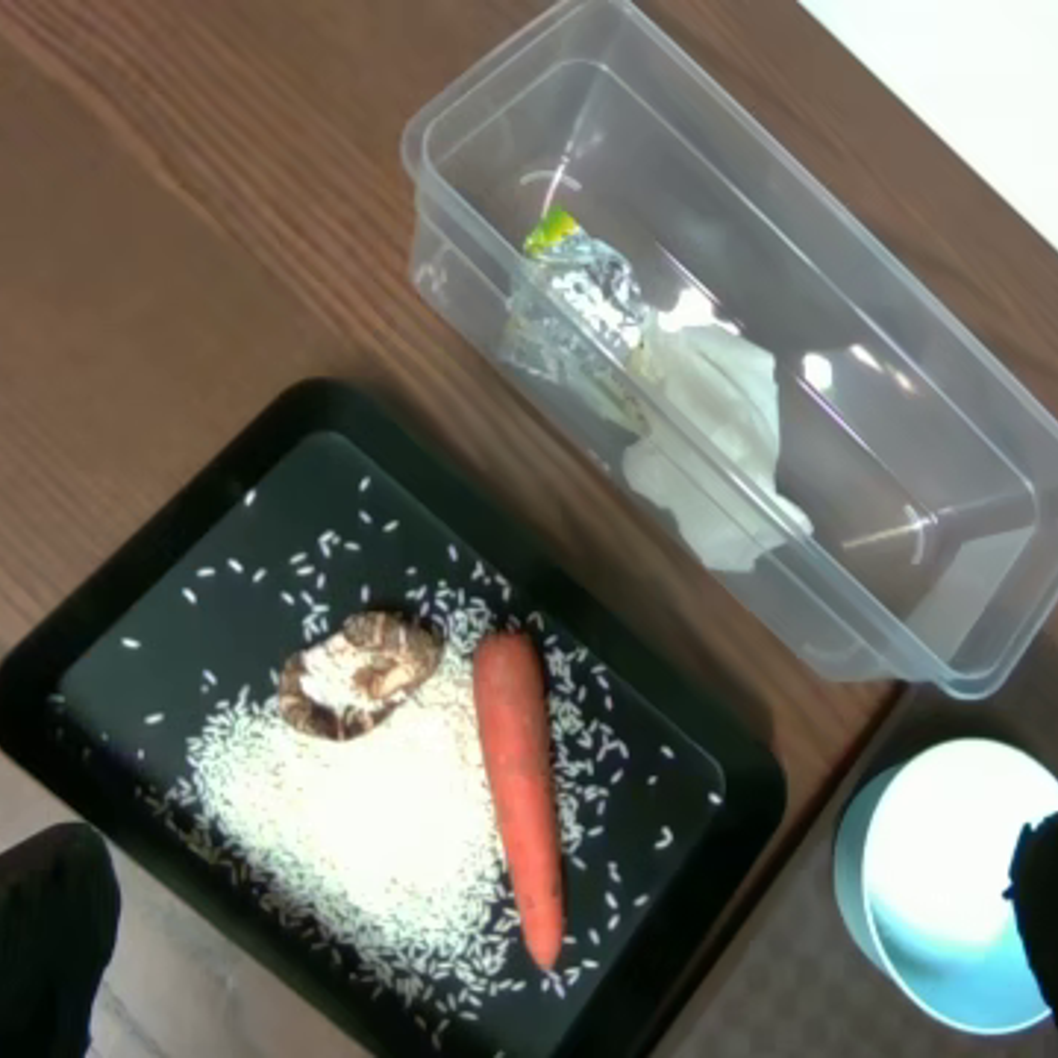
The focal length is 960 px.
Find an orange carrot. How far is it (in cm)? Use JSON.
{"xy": [512, 703], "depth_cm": 38.8}
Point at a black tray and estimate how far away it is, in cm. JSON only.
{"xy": [101, 703], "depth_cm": 37.0}
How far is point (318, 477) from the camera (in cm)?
41.4
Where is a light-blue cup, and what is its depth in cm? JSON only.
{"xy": [936, 818], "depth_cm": 45.2}
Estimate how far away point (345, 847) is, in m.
0.383
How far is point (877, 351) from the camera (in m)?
0.446
